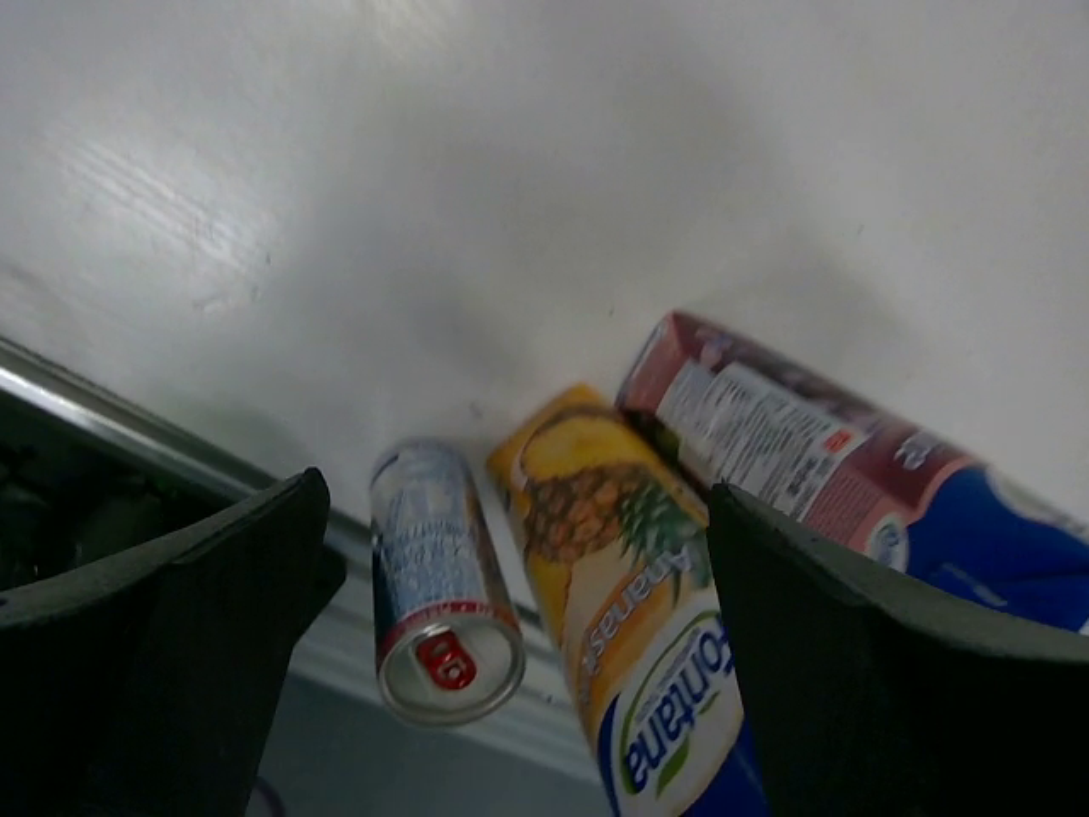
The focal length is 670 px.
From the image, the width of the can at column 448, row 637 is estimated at 50 mm.
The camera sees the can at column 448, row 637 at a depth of 223 mm.
